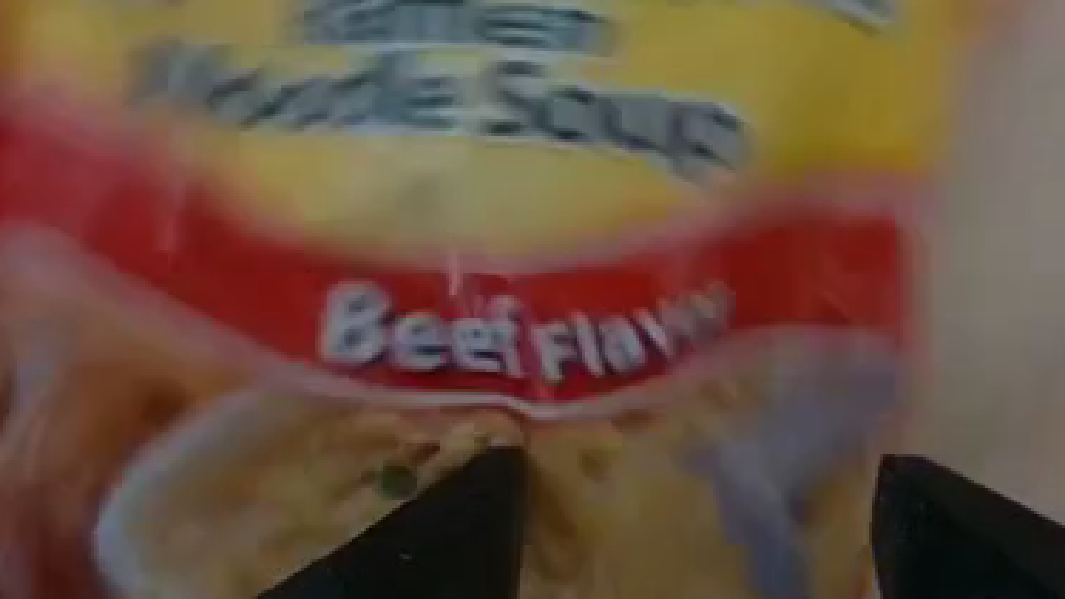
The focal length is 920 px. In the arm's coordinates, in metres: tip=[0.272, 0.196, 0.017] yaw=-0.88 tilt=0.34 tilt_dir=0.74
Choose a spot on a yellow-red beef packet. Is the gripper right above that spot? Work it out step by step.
Yellow-red beef packet: pixel (458, 285)
Going straight down, the gripper lands at: (703, 474)
Gap right in the picture ~ -0.032 m
Gap up in the picture ~ 0.025 m
Picture right, in the arm's axes = (cos(yaw), sin(yaw)) = (cos(-0.88), sin(-0.88)) = (0.637, -0.771)
Picture up, in the arm's axes = (-sin(yaw), cos(yaw)) = (0.771, 0.637)
Move = gap right * picture right + gap up * picture up = -0.032 * (0.637, -0.771) + 0.025 * (0.771, 0.637) = (-0.001, 0.041) m
New position = tip + move = (0.272, 0.196) + (-0.001, 0.041) = (0.271, 0.237) m
Length of the move = sqrt((-0.001)**2 + 0.041**2) = 0.041 m
Lined up (within 0.02 m)? 0.041 >= 0.02, so no
